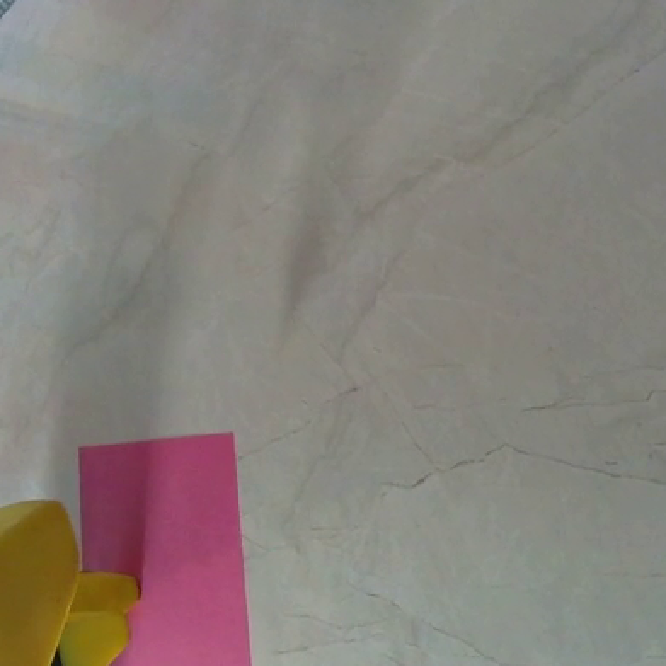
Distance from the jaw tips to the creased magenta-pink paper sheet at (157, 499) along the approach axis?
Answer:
24.5 cm.
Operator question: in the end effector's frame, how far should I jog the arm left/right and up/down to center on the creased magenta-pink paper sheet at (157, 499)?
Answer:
Left 15.1 cm / down 23.4 cm.
